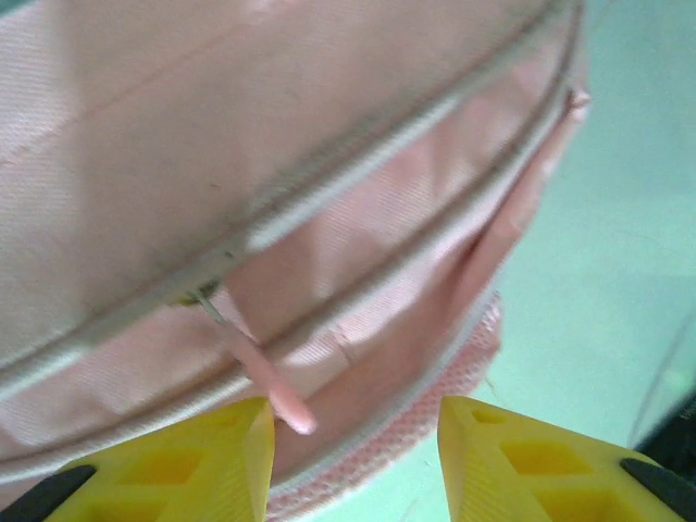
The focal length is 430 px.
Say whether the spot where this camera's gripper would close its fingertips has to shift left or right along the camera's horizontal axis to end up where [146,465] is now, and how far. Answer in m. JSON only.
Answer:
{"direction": "left", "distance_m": 0.035}

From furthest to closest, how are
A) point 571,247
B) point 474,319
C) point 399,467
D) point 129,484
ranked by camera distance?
point 571,247, point 399,467, point 474,319, point 129,484

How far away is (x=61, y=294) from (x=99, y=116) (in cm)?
3.7

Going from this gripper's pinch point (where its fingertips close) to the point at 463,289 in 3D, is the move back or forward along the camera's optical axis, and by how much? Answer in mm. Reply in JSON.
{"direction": "forward", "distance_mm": 52}

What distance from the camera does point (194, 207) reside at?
9.0cm

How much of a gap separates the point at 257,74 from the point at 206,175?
0.02m

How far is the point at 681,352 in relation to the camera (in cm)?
34.4

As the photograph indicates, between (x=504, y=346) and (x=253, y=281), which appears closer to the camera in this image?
(x=253, y=281)

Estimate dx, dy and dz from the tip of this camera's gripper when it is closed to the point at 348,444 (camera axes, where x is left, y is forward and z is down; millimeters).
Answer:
(2, 38, 22)

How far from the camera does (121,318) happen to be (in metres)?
0.09

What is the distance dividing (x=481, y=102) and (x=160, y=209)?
8.4 centimetres

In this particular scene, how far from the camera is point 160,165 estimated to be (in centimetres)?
8.9

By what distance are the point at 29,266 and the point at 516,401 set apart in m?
0.26

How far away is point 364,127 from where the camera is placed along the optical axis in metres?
0.09

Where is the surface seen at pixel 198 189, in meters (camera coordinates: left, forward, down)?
(0.032, 0.090, -0.015)

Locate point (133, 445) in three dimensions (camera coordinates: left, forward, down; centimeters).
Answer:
(3.6, 7.0, 3.1)

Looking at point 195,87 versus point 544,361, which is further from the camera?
point 544,361

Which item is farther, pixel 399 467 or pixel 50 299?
pixel 399 467

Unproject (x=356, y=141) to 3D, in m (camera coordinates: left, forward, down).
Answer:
(-0.002, 0.093, -0.025)

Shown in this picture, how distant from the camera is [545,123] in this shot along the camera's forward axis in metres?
0.12

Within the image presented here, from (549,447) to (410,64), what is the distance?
82 millimetres

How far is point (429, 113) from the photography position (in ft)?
0.32

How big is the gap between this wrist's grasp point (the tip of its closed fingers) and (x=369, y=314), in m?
0.04

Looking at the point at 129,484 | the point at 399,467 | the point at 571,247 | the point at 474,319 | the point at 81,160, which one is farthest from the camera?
the point at 571,247

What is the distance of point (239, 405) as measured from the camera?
0.280 feet

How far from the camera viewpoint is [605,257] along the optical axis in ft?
0.98

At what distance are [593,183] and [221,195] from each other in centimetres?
28.3
